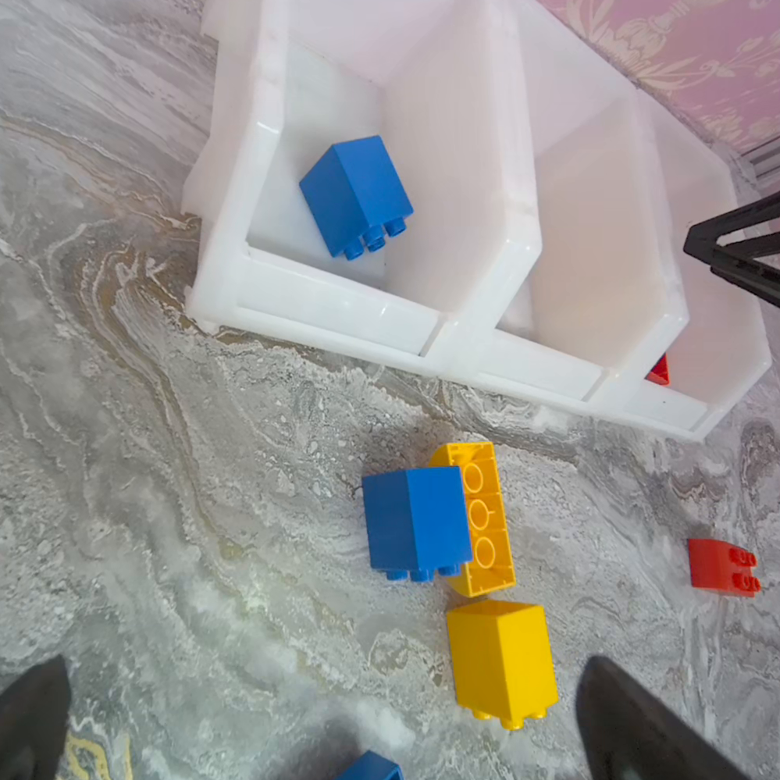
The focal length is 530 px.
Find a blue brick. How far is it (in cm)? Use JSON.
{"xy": [414, 500], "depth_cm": 21.6}
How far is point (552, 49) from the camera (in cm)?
28.1
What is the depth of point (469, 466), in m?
0.253
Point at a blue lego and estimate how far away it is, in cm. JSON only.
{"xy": [352, 185], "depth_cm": 23.3}
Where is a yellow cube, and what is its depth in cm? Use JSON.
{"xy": [497, 634], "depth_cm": 22.5}
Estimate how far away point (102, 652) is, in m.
0.172
